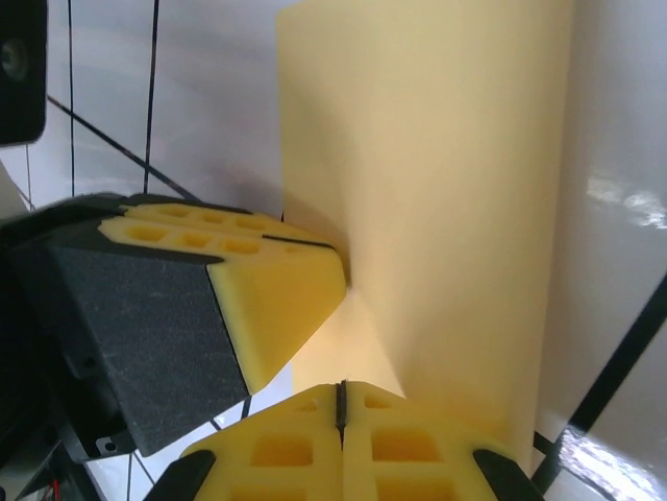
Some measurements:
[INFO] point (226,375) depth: 0.100 m
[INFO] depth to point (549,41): 0.081 m
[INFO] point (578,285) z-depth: 0.085 m
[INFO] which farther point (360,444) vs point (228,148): point (228,148)
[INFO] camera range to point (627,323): 0.080 m
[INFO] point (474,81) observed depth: 0.092 m
